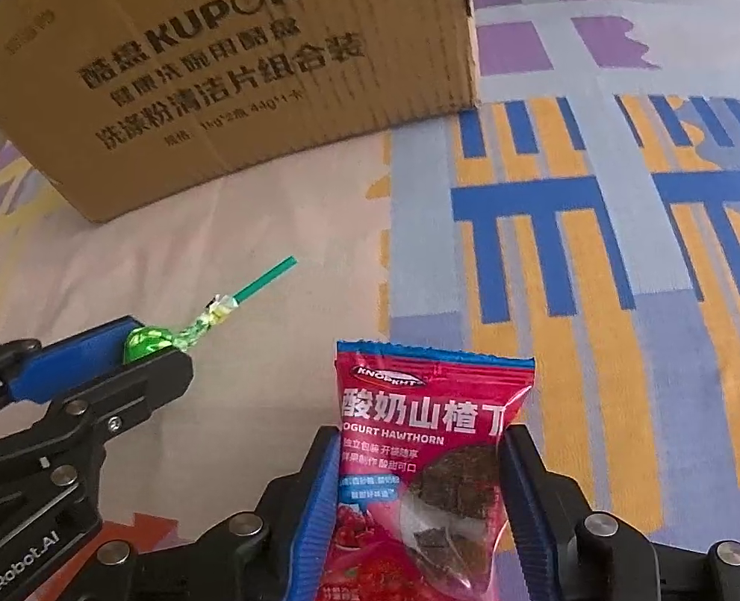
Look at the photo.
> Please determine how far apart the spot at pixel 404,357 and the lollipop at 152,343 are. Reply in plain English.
Roughly 9.0 cm in a straight line.
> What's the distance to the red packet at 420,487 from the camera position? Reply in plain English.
The depth is 10.6 cm.
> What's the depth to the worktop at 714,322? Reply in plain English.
I'd say 12.6 cm.
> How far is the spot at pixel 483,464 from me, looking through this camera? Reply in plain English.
About 10.5 cm.
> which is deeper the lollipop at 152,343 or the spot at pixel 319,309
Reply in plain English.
The spot at pixel 319,309 is the farther one.
